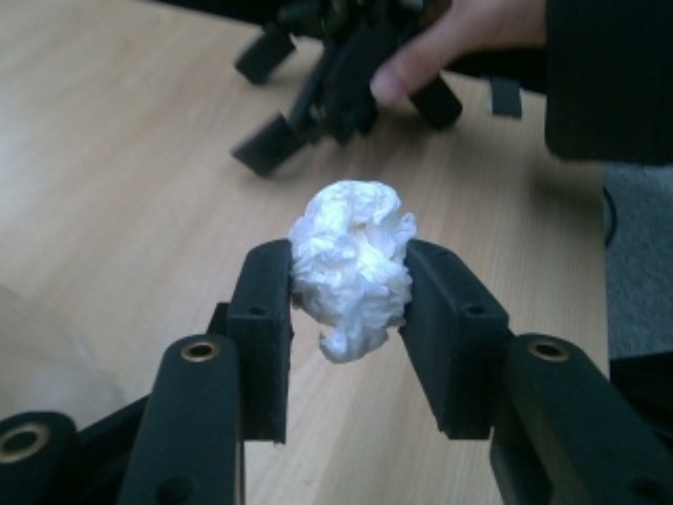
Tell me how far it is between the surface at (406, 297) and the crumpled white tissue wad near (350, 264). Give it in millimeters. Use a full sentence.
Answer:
The 3D distance between the surface at (406, 297) and the crumpled white tissue wad near (350, 264) comes to 14 mm.
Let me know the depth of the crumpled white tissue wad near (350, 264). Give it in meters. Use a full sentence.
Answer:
From the viewpoint of this photo, the crumpled white tissue wad near (350, 264) is 0.096 m away.
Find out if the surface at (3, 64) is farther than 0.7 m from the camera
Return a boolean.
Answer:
false
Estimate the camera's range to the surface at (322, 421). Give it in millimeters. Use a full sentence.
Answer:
The surface at (322, 421) is at a depth of 189 mm.
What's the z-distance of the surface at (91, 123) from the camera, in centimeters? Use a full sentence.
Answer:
Relative to the camera, the surface at (91, 123) sits at a depth of 28.5 cm.
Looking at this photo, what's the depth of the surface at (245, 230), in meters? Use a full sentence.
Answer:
From the lens, the surface at (245, 230) is about 0.245 m away.
